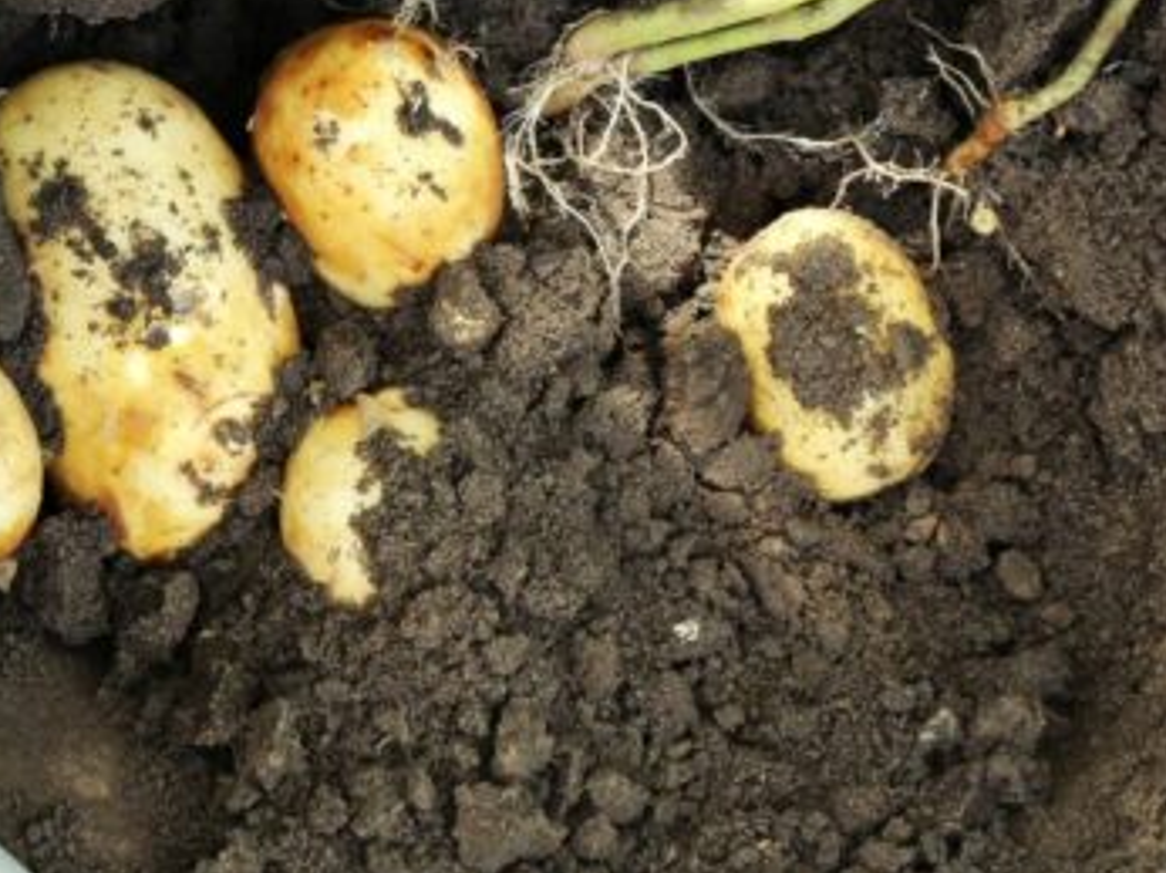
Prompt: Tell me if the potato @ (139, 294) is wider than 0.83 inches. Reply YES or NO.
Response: YES

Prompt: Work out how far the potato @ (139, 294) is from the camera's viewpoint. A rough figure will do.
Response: 0.88 metres

